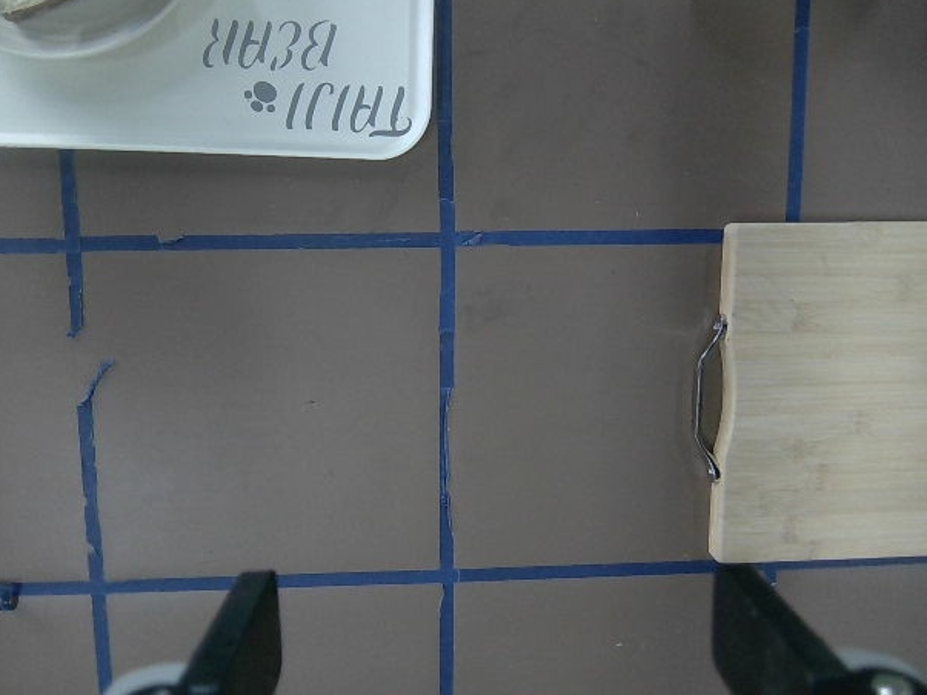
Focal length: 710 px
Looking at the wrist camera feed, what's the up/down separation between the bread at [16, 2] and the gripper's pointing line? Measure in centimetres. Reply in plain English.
Offset is 22.0 cm up.
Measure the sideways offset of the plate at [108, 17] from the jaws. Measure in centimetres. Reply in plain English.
That's 21.7 cm left.
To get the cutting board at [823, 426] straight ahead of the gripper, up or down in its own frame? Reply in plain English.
Move the gripper down.
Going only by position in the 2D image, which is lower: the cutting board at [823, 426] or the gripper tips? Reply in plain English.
In the 2D image, the gripper tips appear lower than the cutting board at [823, 426].
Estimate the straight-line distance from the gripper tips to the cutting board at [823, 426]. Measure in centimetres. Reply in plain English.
Looks like 41.4 cm.
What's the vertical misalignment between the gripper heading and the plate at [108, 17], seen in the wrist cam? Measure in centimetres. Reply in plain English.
Jog 21.6 cm up.
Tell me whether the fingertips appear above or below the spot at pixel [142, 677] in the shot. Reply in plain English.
The fingertips appear above the spot at pixel [142, 677] in the shot.
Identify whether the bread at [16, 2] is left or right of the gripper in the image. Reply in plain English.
I'm going with left.
